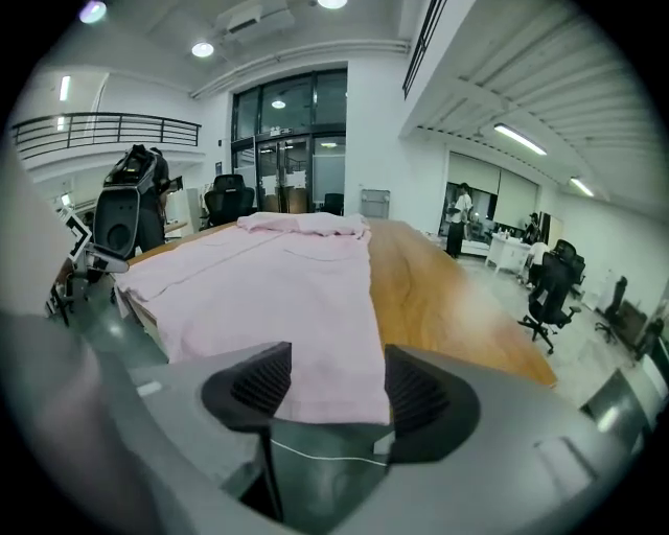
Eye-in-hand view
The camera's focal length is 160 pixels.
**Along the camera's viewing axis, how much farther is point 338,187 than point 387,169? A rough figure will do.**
0.7 metres.

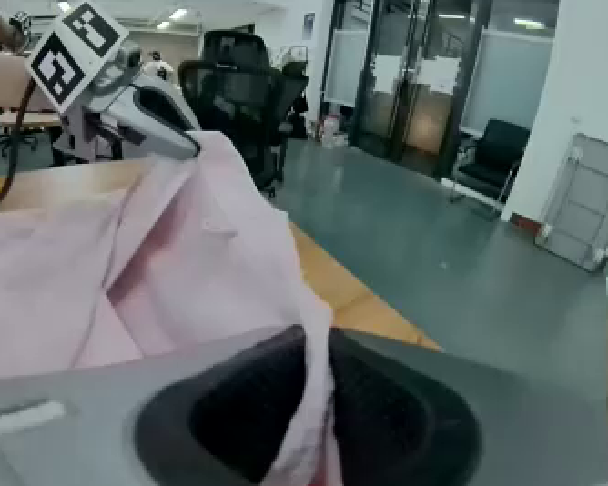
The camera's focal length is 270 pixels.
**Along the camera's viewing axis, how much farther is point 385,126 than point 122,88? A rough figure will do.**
3.5 metres.

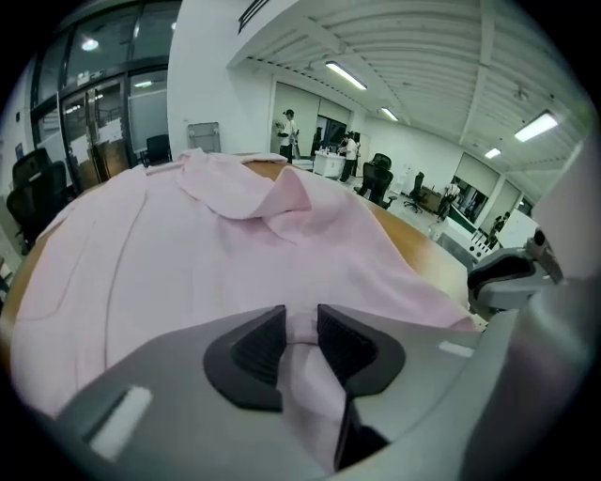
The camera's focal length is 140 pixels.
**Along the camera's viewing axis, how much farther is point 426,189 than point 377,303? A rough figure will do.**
3.5 metres.

